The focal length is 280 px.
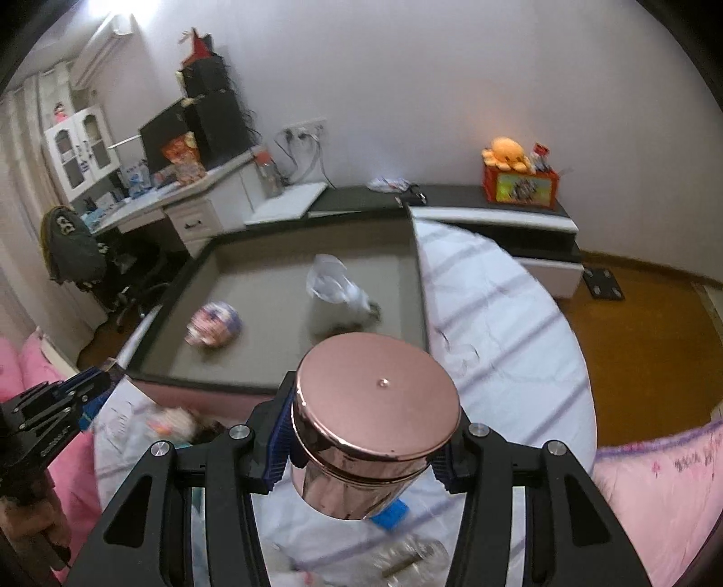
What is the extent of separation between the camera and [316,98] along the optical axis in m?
1.035

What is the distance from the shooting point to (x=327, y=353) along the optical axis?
8.5 centimetres

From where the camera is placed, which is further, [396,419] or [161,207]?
[161,207]

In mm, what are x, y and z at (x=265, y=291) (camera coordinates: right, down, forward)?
(-110, -22, 324)

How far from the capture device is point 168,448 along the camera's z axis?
0.060 metres

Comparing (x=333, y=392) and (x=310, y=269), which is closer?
(x=333, y=392)

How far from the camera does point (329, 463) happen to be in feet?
0.225

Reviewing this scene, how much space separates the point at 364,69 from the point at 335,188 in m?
0.652

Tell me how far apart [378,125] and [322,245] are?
1.084 m

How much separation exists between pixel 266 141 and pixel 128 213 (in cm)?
89.1

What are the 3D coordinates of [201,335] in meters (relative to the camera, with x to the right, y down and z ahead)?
(-0.159, 0.027, 0.255)

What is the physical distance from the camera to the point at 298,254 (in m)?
0.359

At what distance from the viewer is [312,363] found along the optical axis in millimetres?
81

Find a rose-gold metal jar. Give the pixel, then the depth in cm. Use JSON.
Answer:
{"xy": [375, 406], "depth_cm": 7.1}

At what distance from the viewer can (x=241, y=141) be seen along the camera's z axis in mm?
1128

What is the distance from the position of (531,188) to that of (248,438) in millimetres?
1262

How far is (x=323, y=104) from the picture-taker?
1.055 metres

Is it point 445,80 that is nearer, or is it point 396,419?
point 396,419
